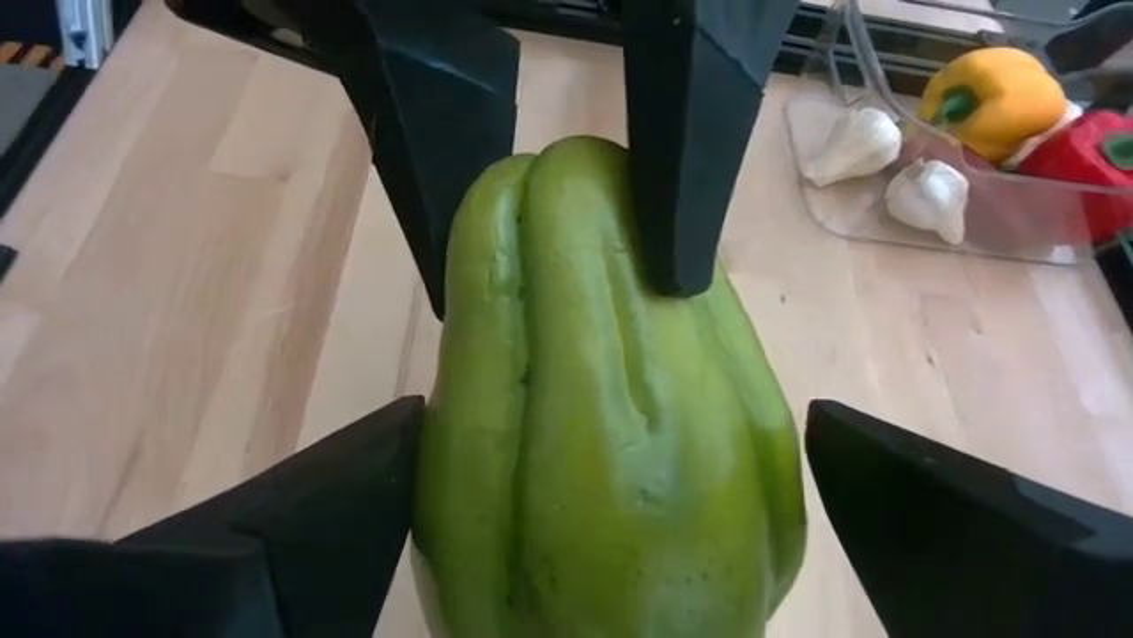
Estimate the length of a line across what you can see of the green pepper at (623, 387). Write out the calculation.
Physical size ~ 5.8 cm
Edges: (434, 387), (778, 387)
Apparent size = 778 - 434 = 344 px
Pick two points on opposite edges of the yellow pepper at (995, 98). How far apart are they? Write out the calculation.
Physical size ~ 8.3 cm
Edges: (945, 66), (1045, 130)
Apparent size = sqrt((1045 - 945)**2 + (130 - 66)**2) = 119 px
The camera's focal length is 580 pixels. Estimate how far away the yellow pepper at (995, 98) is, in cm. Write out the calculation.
Distance from the camera = focal length * physical size / apparent size = 580 * 8.3 / 119 = 40.5 cm
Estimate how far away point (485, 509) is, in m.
0.087
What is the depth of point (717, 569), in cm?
8.3
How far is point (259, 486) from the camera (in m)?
0.068
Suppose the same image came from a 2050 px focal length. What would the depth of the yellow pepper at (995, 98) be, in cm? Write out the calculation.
Distance from the camera = focal length * physical size / apparent size = 2050 * 8.3 / 119 = 143.0 cm
